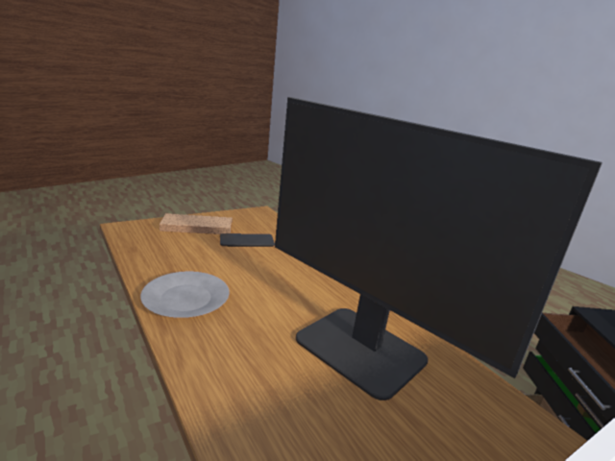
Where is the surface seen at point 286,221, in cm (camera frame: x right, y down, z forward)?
(-4.3, -1.9, 85.0)

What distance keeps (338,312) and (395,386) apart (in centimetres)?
22.2

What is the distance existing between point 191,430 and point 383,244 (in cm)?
41.2

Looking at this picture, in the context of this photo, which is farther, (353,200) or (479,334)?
(353,200)

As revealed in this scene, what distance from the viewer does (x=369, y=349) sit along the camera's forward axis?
78.0 centimetres

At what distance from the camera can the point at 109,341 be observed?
1955 mm

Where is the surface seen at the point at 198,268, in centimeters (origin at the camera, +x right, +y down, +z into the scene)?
(-27.1, 9.4, 100.9)

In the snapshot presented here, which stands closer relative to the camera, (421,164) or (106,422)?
(421,164)

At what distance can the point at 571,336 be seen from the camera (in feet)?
5.380

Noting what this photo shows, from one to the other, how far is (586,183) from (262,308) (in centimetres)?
62.8

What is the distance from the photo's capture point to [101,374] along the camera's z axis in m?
1.763

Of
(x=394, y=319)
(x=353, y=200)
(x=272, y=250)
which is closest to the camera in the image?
(x=353, y=200)

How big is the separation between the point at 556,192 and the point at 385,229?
258 mm

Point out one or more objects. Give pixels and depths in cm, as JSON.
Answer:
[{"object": "phone", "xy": [246, 240], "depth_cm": 116.7}, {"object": "monitor", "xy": [423, 236], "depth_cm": 63.8}, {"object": "plate", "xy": [184, 294], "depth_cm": 89.1}, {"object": "box", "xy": [195, 224], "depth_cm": 119.5}]

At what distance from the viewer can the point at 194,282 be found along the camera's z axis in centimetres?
93.4

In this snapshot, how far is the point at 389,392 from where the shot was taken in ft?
2.240

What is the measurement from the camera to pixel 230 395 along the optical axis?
2.139ft

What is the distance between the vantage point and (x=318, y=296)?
3.123 feet
